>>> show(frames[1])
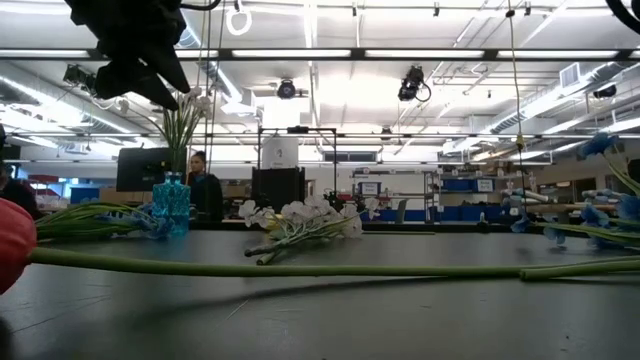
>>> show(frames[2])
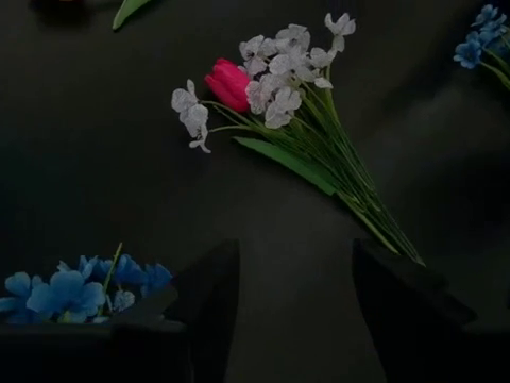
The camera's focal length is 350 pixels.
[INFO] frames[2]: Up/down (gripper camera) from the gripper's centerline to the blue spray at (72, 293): Down
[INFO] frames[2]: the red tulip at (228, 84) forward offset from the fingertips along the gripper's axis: 21 centimeters
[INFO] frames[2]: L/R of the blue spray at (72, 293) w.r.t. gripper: Left
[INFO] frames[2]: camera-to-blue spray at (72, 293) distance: 20 centimeters
